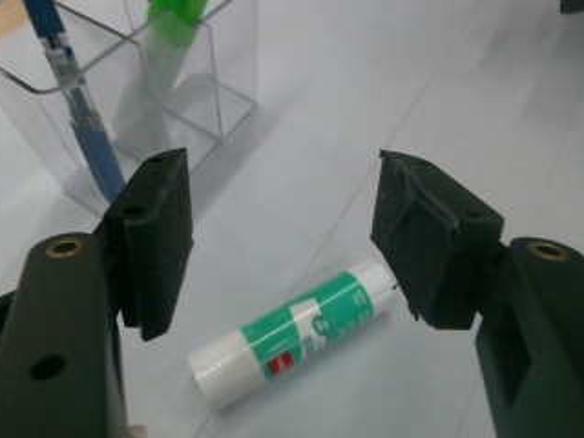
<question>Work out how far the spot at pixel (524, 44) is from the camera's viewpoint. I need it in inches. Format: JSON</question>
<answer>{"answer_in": 12.5}</answer>
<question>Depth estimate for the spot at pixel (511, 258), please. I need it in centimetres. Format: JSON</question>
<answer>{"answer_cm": 7.9}</answer>
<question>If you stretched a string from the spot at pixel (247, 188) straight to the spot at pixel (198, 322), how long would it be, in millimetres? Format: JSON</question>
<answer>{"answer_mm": 82}</answer>
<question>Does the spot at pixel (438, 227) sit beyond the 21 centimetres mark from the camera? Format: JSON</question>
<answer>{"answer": false}</answer>
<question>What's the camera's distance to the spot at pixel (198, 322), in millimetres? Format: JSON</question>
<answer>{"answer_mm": 190}</answer>
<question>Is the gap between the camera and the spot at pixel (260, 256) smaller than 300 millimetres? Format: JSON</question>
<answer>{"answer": true}</answer>
